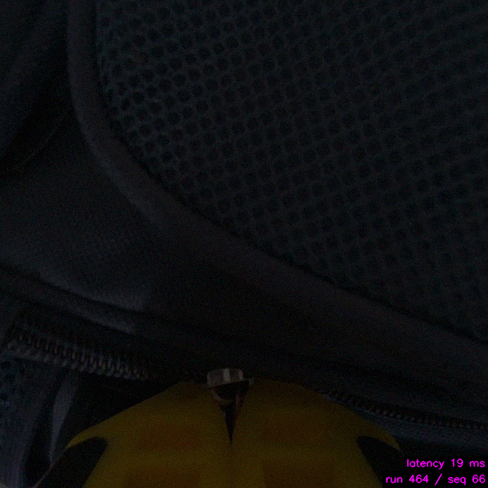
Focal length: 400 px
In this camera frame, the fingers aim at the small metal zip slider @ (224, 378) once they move up.
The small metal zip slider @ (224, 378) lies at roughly 8.0 cm from the camera.
